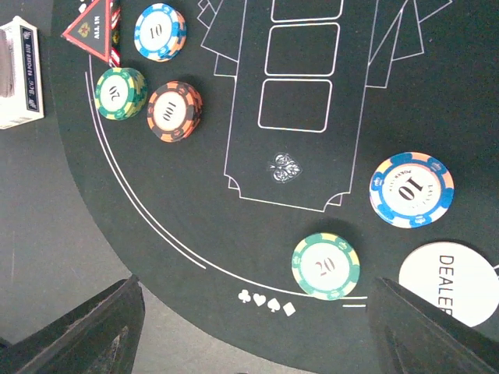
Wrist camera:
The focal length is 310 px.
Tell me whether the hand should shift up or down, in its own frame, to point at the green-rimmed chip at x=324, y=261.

down

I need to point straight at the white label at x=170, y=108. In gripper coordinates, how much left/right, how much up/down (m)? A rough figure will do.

0.06 left, 0.03 up

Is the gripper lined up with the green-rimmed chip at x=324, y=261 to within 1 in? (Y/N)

N

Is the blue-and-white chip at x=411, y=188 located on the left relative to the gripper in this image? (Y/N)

N

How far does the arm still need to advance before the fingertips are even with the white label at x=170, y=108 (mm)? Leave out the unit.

145

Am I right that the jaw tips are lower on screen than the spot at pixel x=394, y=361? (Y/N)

N

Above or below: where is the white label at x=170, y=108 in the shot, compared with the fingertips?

above

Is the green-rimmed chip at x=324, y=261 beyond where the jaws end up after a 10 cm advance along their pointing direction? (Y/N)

N

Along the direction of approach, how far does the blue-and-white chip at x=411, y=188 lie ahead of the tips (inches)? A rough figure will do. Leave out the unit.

3

